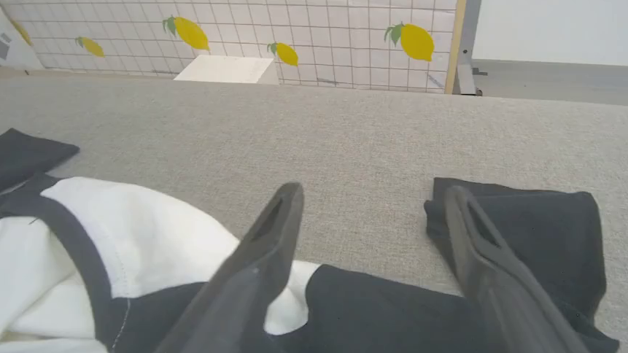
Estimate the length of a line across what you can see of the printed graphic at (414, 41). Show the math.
True size ≈ 11.0 cm
Edges: (391, 26), (432, 53)
Size in pixels = √((432 − 391)² + (53 − 26)²) = 49 px
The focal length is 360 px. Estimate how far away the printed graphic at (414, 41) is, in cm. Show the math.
Distance = focal length × true size / size in pixels = 360 × 11.0 / 49 = 80.8 cm
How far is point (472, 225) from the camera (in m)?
0.09
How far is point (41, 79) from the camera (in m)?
0.46
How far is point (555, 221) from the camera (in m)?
0.23
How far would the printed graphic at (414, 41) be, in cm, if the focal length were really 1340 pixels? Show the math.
Distance = focal length × true size / size in pixels = 1340 × 11.0 / 49 = 300.8 cm
